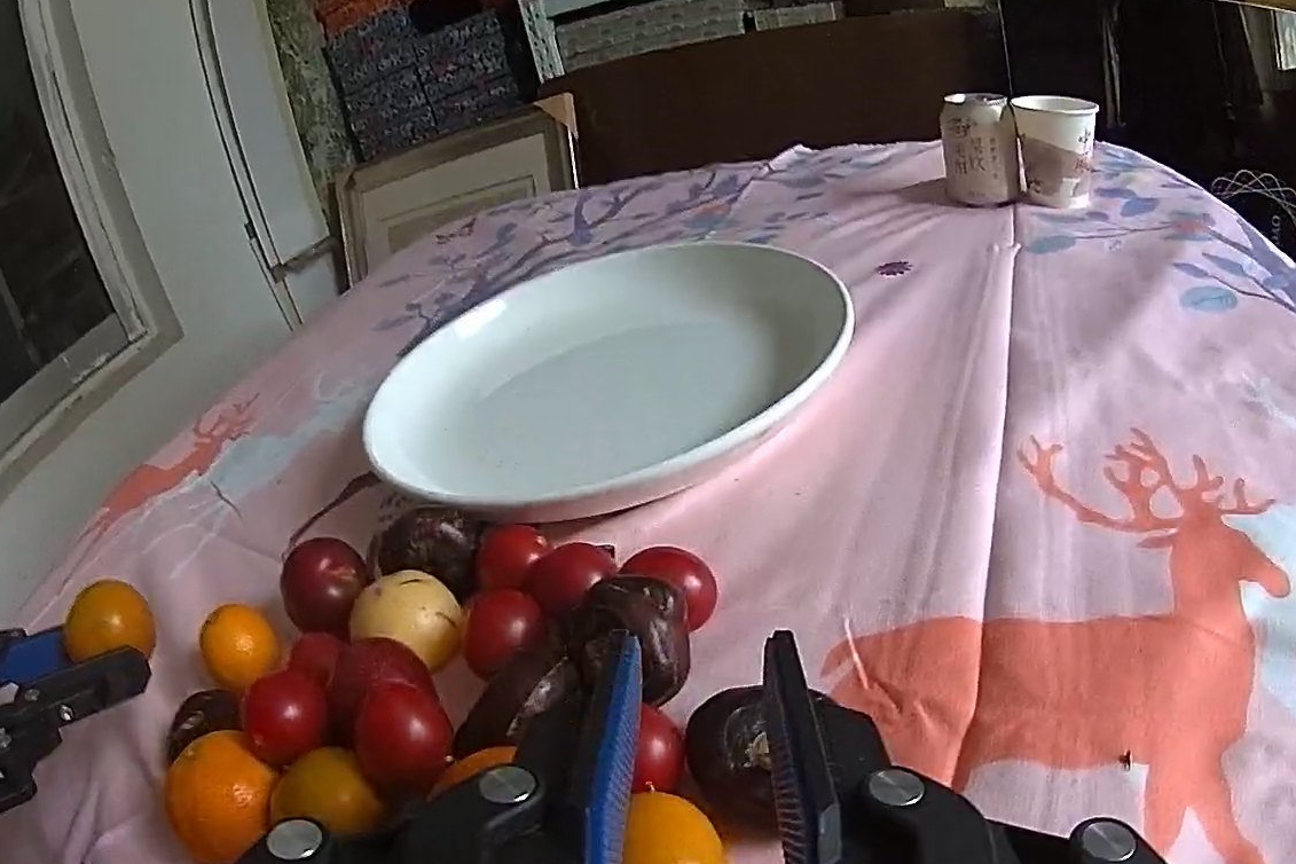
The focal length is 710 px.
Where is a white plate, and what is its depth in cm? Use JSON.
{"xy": [605, 384], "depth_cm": 37.8}
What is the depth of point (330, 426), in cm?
42.7
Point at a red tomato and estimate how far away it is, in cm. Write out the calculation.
Location: (669, 565)
Edge pixels: (643, 550), (713, 610)
Apparent size = √((713 − 643)² + (610 − 550)²) = 92 px
Real size ≈ 3.0 cm
Distance = focal length × real size / apparent size = 710 × 3.0 / 92 = 23.2 cm
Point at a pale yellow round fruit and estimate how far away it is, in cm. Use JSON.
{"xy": [408, 606], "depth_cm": 22.9}
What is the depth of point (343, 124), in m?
1.501
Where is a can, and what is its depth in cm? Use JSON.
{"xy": [974, 120], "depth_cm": 48.1}
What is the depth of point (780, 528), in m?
0.265
